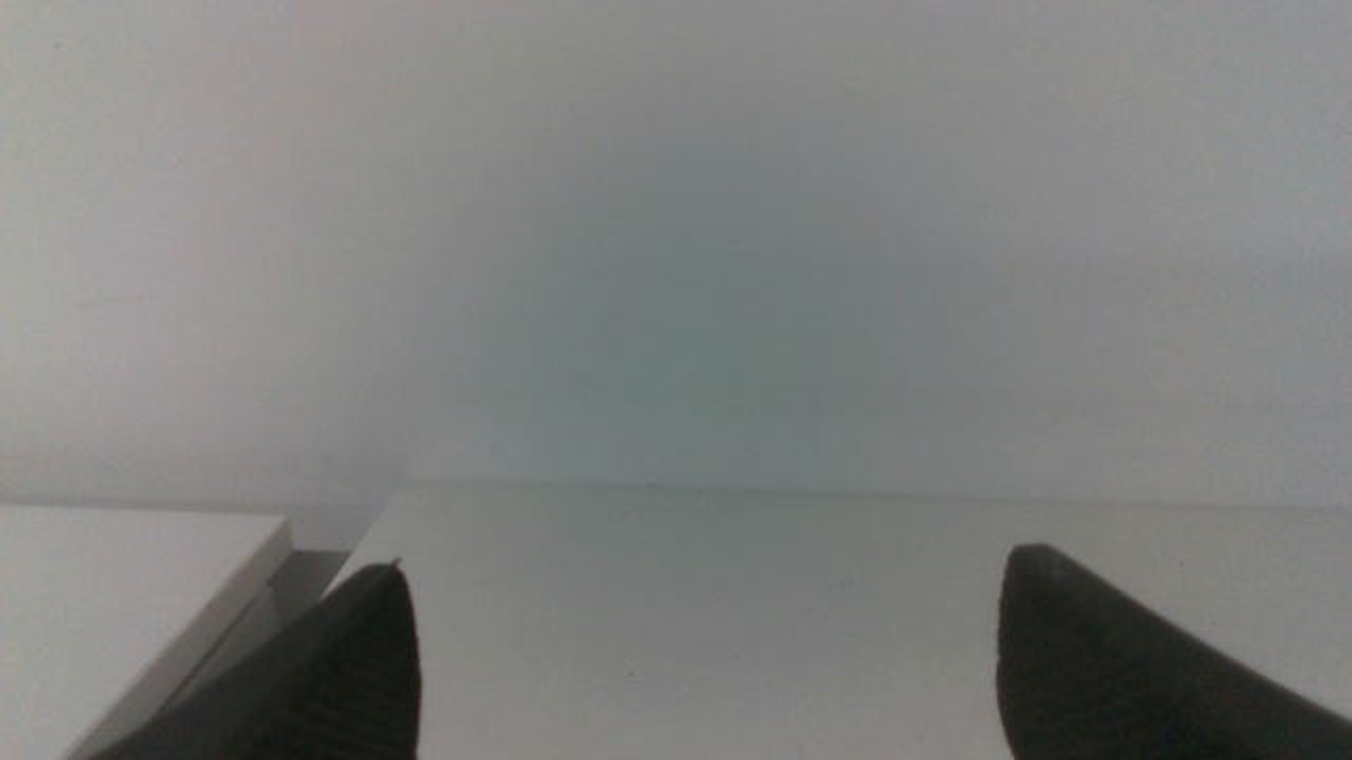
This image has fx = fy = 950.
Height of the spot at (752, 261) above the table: 16 cm
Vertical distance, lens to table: 28 cm
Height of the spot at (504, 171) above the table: 22 cm
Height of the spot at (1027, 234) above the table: 18 cm
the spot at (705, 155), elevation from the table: 23 cm
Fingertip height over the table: 22 cm
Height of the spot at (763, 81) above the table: 27 cm
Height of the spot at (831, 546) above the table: 0 cm
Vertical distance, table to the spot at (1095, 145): 24 cm
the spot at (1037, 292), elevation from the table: 15 cm
